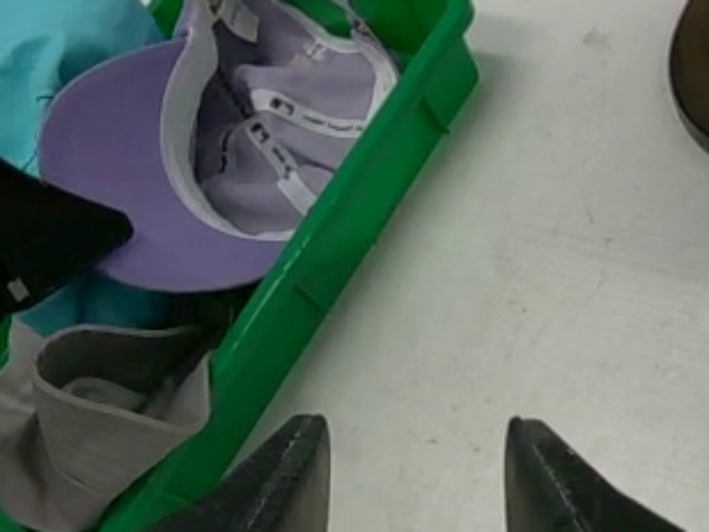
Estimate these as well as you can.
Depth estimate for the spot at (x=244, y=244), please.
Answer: 0.50 m
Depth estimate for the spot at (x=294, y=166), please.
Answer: 0.55 m
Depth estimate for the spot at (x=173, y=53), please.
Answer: 0.57 m
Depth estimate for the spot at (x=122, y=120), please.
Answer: 0.54 m
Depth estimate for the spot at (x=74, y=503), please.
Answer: 0.43 m
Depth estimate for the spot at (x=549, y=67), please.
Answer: 0.52 m
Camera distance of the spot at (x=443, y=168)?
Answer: 0.52 m
